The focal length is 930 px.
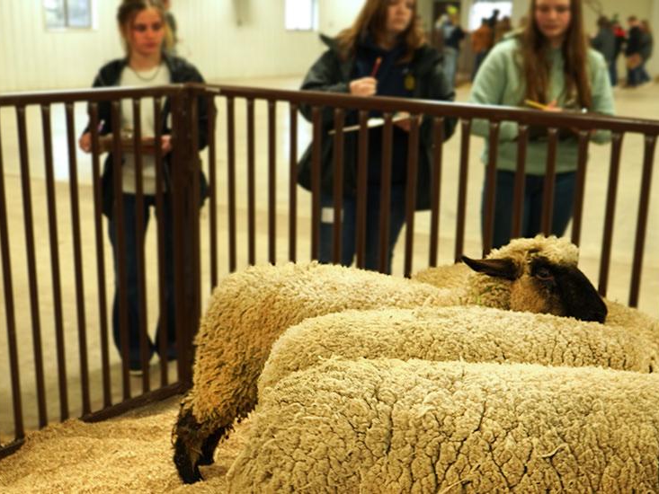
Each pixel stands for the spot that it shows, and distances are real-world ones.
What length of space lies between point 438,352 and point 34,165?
8704 mm

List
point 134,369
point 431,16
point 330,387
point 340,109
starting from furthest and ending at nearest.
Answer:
point 431,16 → point 134,369 → point 340,109 → point 330,387

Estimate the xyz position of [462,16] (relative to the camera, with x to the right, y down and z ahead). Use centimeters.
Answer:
(413, -715, 2875)

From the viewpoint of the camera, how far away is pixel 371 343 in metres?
1.96

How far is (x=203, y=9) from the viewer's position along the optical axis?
72.9 feet

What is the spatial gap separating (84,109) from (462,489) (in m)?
14.1

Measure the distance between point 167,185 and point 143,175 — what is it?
0.41ft

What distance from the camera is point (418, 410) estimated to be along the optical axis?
5.26 ft

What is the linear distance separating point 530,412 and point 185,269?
2.57 meters

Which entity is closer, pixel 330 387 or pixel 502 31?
pixel 330 387

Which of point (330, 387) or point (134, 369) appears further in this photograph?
point (134, 369)

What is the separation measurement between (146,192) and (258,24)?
2097 cm

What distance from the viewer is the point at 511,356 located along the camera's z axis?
1.99 m

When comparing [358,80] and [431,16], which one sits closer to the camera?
[358,80]

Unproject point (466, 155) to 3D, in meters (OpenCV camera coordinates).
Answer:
(0.48, -0.32, 3.24)

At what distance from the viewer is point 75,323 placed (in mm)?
5114

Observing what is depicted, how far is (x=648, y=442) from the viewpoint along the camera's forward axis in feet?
5.13

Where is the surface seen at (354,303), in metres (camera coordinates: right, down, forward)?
(0.06, 0.14, 2.36)

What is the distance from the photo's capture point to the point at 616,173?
9.91 ft

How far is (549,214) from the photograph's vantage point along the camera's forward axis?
10.3 feet

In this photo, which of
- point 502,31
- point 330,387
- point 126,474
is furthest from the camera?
point 502,31

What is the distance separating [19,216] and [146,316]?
394 centimetres

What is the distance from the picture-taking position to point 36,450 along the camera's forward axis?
3389mm
